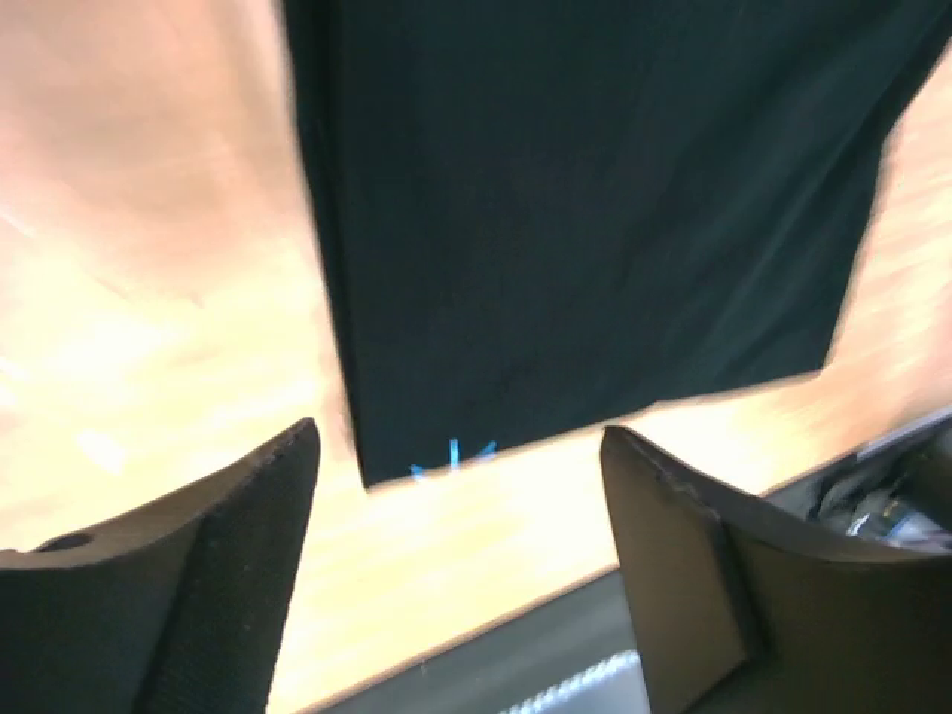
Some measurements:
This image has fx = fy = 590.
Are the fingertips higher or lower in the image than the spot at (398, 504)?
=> Higher.
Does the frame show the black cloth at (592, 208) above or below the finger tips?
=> Above.
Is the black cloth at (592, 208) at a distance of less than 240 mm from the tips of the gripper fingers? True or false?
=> True.
